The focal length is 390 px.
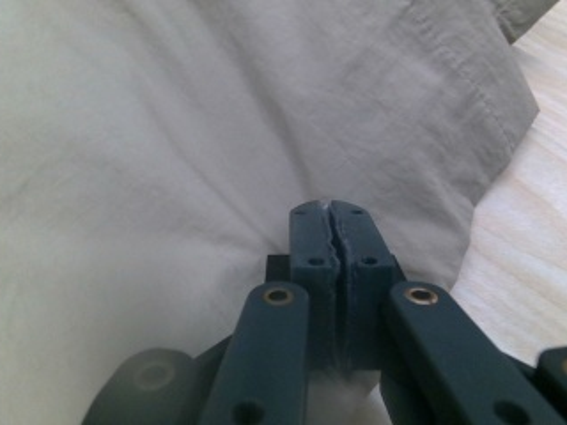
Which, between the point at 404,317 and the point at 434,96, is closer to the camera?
the point at 404,317

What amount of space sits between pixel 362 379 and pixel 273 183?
70 millimetres

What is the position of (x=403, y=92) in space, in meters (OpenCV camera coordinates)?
(0.043, -0.043, 0.138)

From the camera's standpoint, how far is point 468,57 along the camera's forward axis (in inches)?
5.57

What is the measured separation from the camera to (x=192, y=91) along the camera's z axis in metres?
0.161

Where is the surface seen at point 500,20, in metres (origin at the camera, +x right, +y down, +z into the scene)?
(0.086, -0.076, 0.149)

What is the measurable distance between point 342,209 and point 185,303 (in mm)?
49

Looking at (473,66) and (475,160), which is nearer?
(475,160)

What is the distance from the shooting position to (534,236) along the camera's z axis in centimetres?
11.7

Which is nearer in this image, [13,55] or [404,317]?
[404,317]

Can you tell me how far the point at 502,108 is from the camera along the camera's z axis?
0.412 ft

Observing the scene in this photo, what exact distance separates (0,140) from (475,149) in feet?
0.535

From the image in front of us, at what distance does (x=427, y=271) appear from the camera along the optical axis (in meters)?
0.094

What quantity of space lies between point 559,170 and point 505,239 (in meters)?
0.034

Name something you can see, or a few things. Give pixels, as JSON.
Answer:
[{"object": "cloth", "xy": [137, 133]}]

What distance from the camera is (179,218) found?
127 millimetres

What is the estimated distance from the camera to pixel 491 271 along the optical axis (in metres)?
0.113

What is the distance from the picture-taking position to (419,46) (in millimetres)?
151
